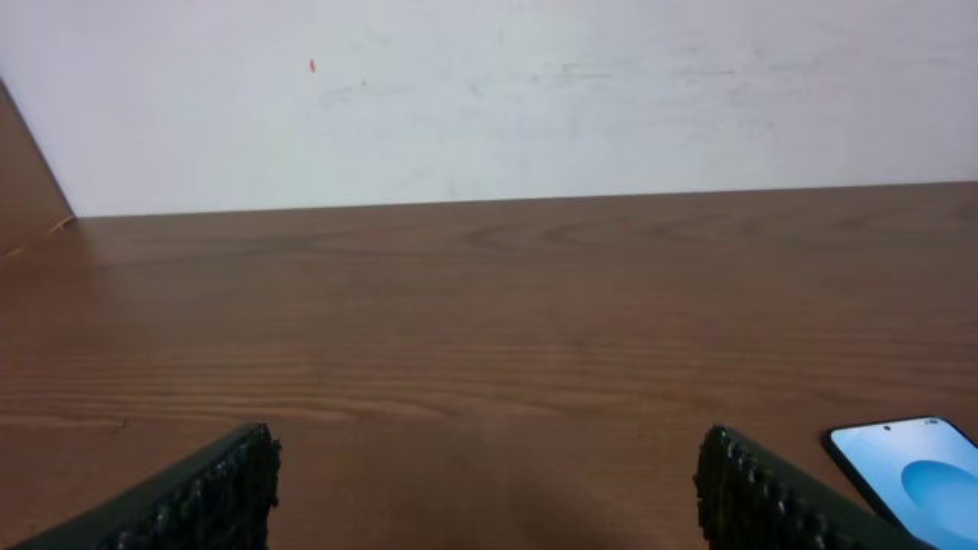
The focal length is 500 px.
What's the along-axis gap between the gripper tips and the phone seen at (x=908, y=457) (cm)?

12.7

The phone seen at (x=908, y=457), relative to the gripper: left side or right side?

right

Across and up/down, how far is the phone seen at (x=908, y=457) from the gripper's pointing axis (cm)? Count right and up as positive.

22.8, -13.6

